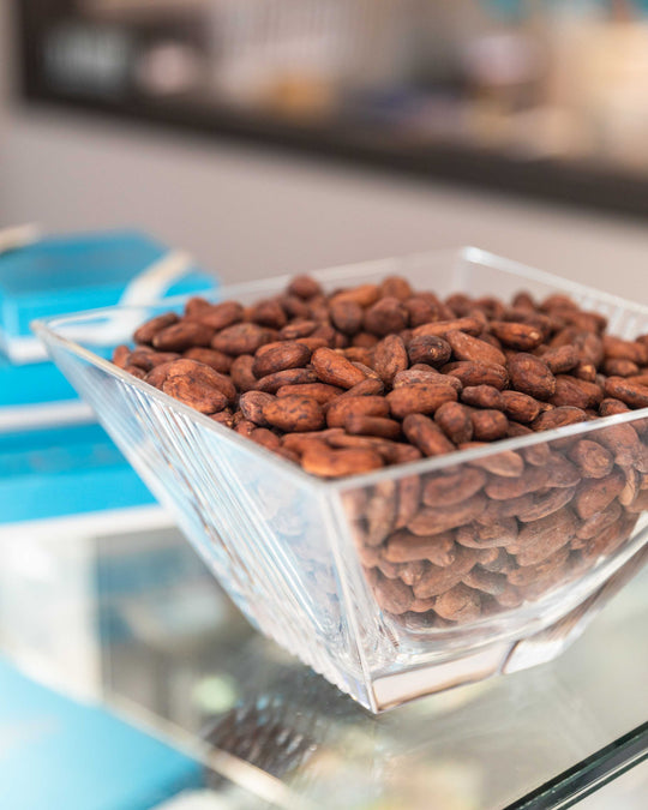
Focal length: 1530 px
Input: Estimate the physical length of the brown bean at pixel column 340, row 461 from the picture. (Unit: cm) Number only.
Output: 2.3
